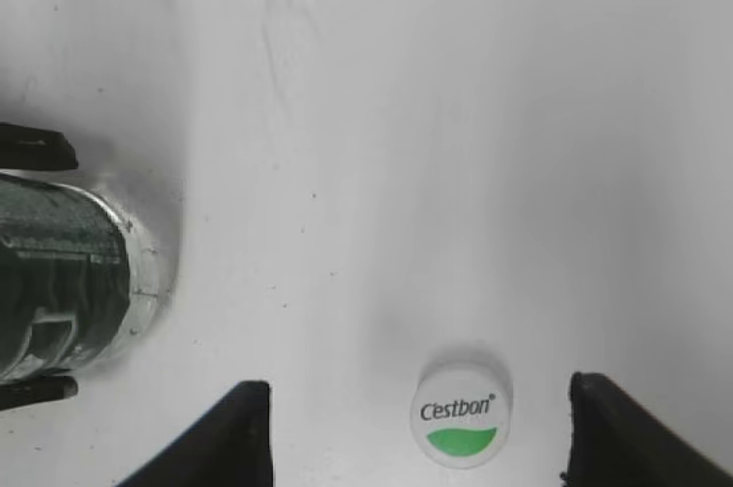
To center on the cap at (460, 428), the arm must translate right.
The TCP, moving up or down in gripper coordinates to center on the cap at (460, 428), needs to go 0.044 m down.
